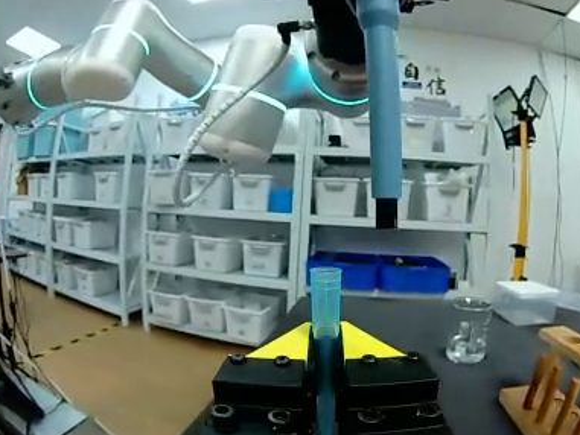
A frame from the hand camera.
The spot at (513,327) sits 0.46 meters from the camera.
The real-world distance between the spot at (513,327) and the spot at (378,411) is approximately 0.57 meters.
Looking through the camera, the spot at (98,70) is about 0.41 meters away.
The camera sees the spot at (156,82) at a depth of 2.84 meters.
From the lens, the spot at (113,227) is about 2.70 meters away.
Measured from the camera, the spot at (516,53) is 2.04 meters away.
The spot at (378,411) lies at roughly 0.07 meters from the camera.
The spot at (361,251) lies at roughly 2.39 meters from the camera.
